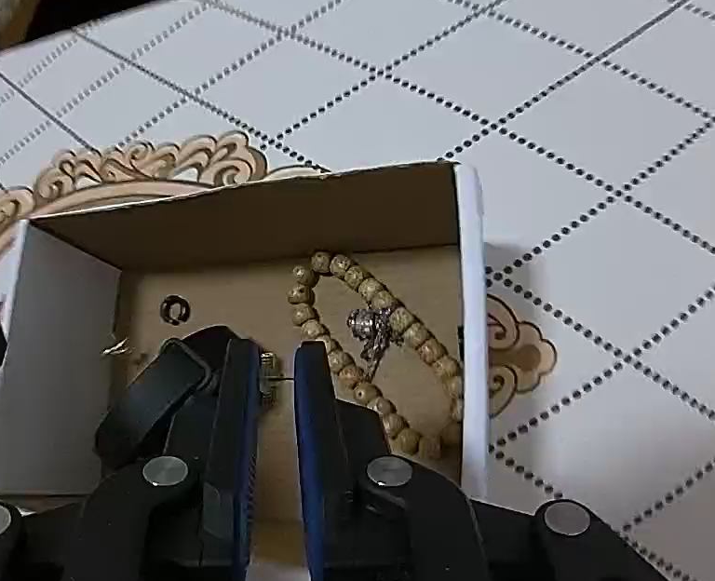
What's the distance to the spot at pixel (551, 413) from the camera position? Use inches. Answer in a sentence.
The range from the camera to the spot at pixel (551, 413) is 8.3 in.
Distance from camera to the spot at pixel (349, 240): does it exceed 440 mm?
No.
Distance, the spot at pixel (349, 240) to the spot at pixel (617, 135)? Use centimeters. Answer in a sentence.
The distance of the spot at pixel (349, 240) from the spot at pixel (617, 135) is about 12.8 cm.
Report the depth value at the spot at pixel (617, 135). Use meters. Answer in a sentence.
The depth of the spot at pixel (617, 135) is 0.229 m.
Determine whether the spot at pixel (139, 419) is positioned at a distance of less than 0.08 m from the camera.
No.
